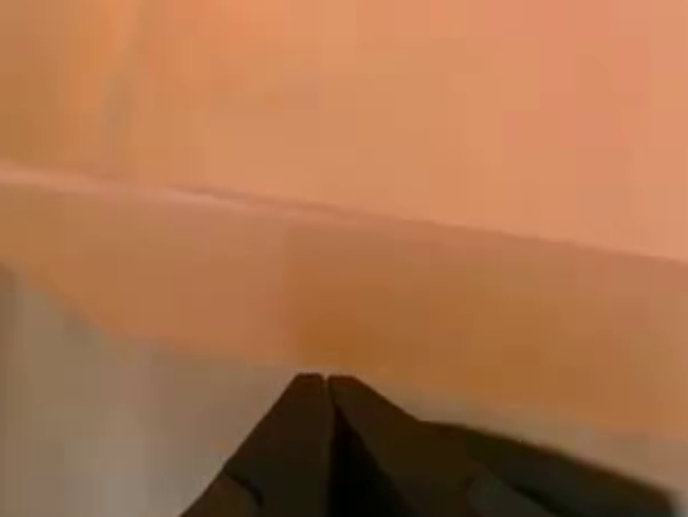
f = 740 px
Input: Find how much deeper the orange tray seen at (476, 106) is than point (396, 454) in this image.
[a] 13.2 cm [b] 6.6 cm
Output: b
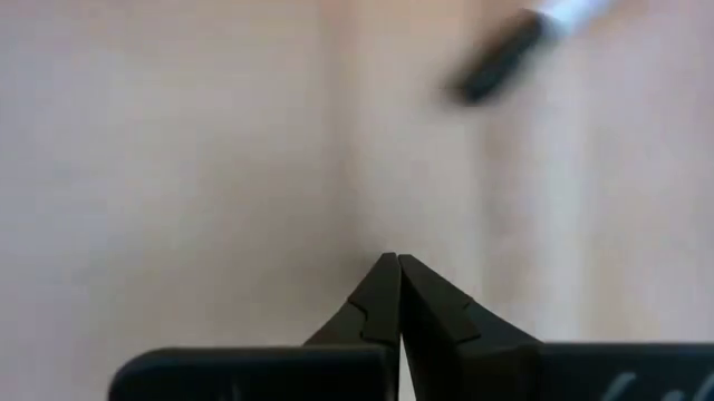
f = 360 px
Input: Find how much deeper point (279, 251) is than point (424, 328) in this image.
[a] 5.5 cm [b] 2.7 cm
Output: b
